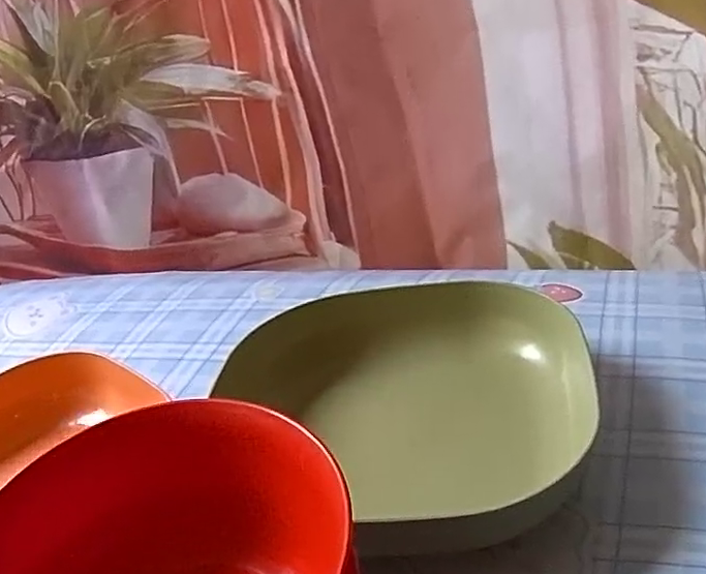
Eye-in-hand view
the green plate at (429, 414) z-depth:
31.2 centimeters
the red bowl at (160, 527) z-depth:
19.9 centimeters
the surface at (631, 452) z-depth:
27.2 centimeters
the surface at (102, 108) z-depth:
57.4 centimeters
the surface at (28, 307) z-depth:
50.5 centimeters
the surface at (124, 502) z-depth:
19.9 centimeters
